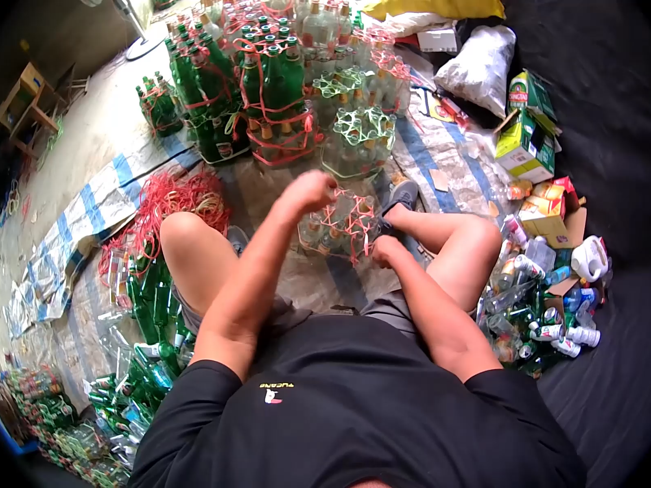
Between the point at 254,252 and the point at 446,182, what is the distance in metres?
0.927

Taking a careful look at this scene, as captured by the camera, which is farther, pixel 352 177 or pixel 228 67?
pixel 352 177

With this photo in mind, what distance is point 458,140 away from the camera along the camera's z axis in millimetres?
1042

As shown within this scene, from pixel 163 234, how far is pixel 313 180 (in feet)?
0.976

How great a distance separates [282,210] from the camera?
42.0 centimetres

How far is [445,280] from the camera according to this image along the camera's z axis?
1.548ft

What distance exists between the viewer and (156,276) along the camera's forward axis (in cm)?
80.7

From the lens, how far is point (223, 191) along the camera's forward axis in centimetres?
93.5

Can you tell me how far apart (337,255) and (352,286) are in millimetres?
137

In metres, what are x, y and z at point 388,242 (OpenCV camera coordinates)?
(0.147, -0.002, 0.572)

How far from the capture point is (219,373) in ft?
0.832

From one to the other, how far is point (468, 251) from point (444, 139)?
81.8cm

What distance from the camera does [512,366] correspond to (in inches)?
28.16

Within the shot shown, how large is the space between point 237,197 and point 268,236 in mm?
599

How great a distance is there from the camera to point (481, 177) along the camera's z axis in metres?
1.013

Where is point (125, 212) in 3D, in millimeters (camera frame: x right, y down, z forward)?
(-925, -134, 878)

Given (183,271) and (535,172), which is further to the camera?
(535,172)

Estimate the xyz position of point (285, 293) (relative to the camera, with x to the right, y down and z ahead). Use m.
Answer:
(-0.146, 0.179, 0.886)

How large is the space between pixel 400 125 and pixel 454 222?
0.683 m

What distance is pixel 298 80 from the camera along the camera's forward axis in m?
0.615

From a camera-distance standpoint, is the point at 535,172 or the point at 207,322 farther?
the point at 535,172

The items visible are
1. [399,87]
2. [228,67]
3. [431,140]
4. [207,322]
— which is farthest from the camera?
[431,140]

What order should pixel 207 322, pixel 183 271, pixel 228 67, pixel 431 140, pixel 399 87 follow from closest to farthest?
pixel 207 322 → pixel 183 271 → pixel 228 67 → pixel 399 87 → pixel 431 140
